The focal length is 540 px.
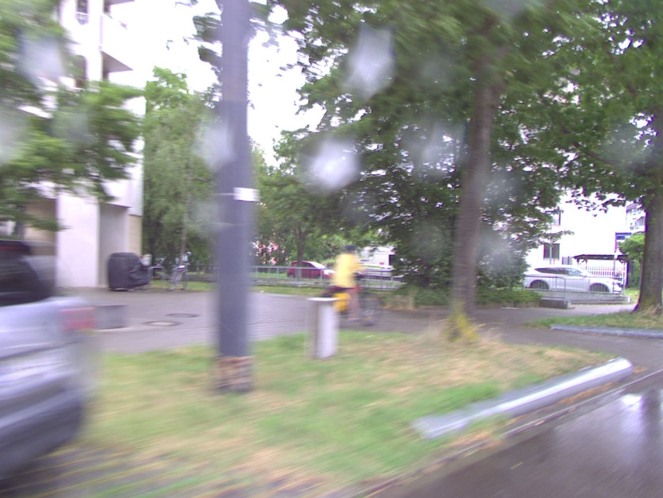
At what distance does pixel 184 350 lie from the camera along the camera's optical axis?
703cm

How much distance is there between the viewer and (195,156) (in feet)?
69.9

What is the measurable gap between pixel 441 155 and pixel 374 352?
37.7ft

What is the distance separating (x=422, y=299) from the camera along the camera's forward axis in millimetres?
16919

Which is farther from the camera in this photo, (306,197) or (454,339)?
(306,197)

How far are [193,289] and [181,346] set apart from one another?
12.7m

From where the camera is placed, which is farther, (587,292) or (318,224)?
(587,292)

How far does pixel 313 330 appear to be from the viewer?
285 inches

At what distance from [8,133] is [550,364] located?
9.20 meters

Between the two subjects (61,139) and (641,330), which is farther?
(641,330)

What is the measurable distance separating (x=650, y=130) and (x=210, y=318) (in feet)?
39.0

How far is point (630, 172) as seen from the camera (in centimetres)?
1521

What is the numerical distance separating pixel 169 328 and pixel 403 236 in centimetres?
900

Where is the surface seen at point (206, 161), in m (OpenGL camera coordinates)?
(-4.82, 3.24, -20.48)

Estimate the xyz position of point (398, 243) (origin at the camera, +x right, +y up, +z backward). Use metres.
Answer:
(2.11, 0.16, -17.88)

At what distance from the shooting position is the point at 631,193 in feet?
58.4

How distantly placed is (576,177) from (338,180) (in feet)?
21.2

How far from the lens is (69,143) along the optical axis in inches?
364

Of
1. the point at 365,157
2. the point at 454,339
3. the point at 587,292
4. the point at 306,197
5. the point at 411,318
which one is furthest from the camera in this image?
the point at 587,292

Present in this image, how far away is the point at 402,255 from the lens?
17.4 m

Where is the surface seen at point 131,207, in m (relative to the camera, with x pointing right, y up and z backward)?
(-9.19, 1.85, -23.92)

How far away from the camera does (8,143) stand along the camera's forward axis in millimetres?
8737

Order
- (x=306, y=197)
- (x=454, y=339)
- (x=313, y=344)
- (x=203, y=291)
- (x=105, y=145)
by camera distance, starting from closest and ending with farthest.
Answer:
(x=313, y=344) → (x=454, y=339) → (x=105, y=145) → (x=306, y=197) → (x=203, y=291)
